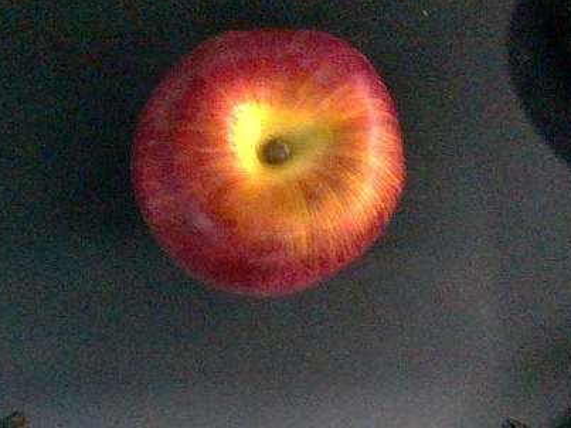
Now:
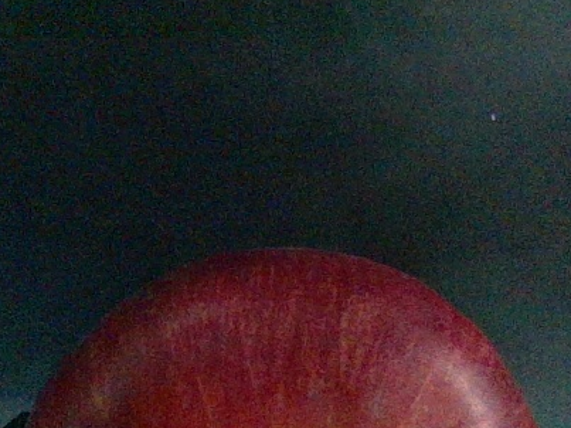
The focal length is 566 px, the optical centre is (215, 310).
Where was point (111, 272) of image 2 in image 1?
hidden
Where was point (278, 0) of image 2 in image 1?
out of view
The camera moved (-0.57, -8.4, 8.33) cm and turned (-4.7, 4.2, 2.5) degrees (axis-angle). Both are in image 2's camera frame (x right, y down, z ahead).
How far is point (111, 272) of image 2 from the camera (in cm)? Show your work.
Same point in image 1: hidden, so can't triangulate
Depth by eye ≈ 12.3 cm
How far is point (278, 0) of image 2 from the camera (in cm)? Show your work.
Same point in image 1: out of view, so can't triangulate
Depth by eye ≈ 11.9 cm
